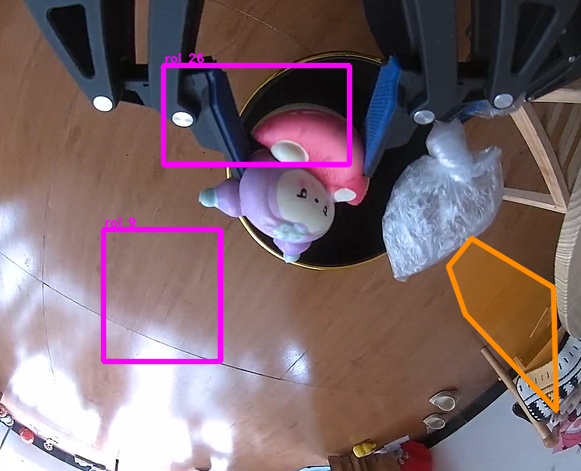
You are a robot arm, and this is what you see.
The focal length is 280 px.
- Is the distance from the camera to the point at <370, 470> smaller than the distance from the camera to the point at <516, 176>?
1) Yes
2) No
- 2
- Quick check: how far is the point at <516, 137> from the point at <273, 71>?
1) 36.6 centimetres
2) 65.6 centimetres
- 2
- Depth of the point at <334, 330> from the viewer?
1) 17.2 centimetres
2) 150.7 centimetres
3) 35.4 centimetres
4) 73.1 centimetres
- 4
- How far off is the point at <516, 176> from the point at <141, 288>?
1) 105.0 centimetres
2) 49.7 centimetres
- 1
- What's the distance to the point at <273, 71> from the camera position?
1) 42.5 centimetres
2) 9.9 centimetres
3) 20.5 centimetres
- 1
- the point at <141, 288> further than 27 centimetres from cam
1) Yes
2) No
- 1
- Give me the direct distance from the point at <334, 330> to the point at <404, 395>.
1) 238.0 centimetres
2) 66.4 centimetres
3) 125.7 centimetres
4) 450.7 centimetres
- 2
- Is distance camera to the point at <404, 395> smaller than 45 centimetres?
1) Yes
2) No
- 2
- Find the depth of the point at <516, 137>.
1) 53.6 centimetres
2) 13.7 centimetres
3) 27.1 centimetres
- 1
